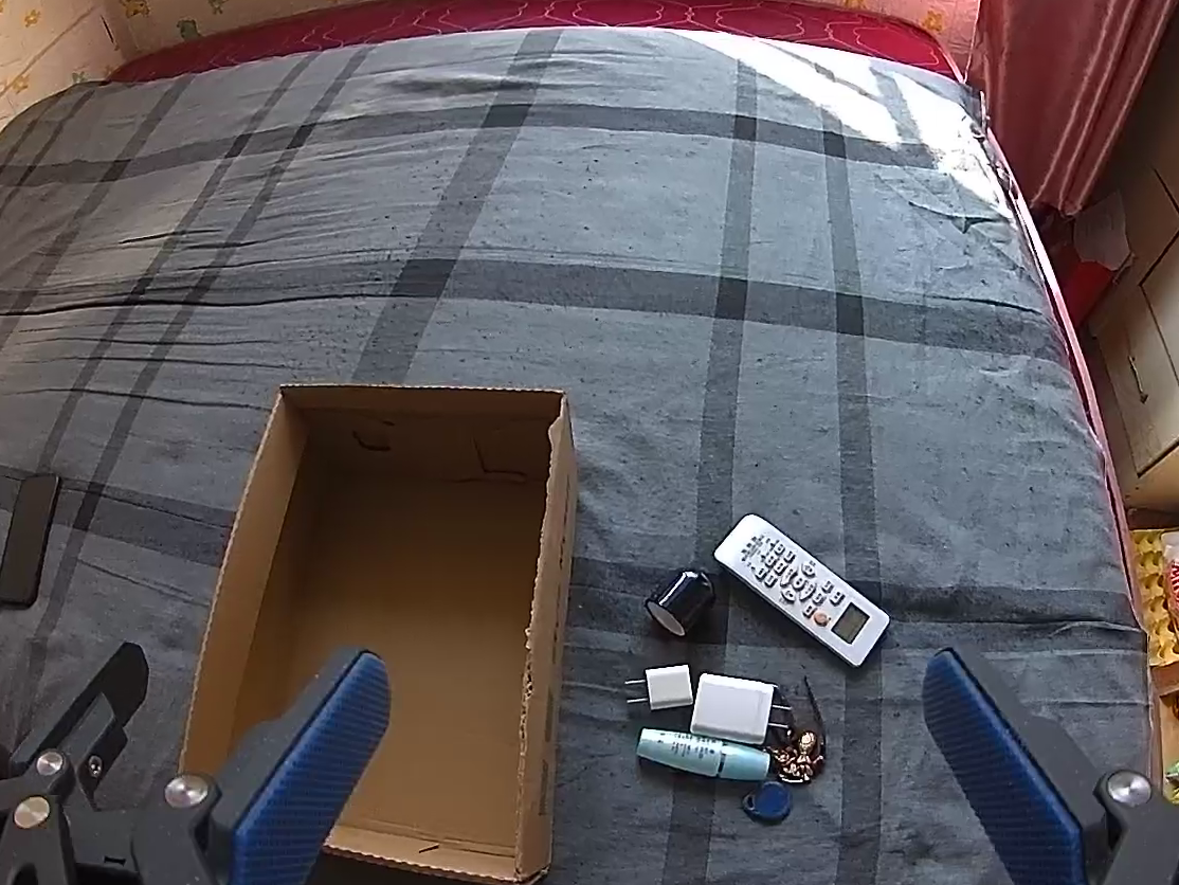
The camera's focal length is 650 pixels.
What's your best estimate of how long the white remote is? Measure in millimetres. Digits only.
137
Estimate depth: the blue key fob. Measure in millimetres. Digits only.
390
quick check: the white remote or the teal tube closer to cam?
teal tube
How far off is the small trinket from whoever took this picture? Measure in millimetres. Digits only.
410
